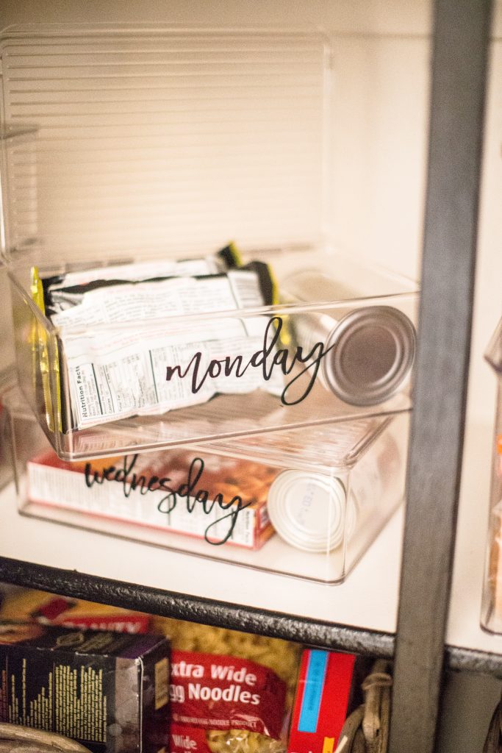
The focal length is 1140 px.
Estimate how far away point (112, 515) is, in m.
0.922
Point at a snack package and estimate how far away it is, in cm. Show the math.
Position in the image: (162, 493)
Edges: (27, 476), (264, 506)
Span in pixels = √((264 − 27)² + (506 − 476)²) = 239 px
Actual span ≈ 18.8 cm
Distance = focal length × actual span / span in pixels = 1140 × 18.8 / 239 = 89.7 cm
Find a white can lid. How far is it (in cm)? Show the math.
Position in the image: (309, 510)
Edges: (272, 484), (349, 534)
Span in pixels = √((349 − 272)² + (534 − 484)²) = 92 px
Actual span ≈ 7.0 cm
Distance = focal length × actual span / span in pixels = 1140 × 7.0 / 92 = 86.7 cm
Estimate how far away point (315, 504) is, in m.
0.871
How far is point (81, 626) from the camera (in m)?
0.945
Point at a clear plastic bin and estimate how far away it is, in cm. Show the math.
Position in the image: (230, 494)
Edges: (17, 484), (402, 497)
Span in pixels = √((402 − 17)² + (497 − 484)²) = 385 px
Actual span ≈ 30.1 cm
Distance = focal length × actual span / span in pixels = 1140 × 30.1 / 385 = 89.1 cm
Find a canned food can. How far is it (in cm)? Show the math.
Position in the image: (353, 343)
Edges: (286, 281), (403, 387)
Span in pixels = √((403 − 286)² + (387 − 281)²) = 158 px
Actual span ≈ 11.8 cm
Distance = focal length × actual span / span in pixels = 1140 × 11.8 / 158 = 85.1 cm
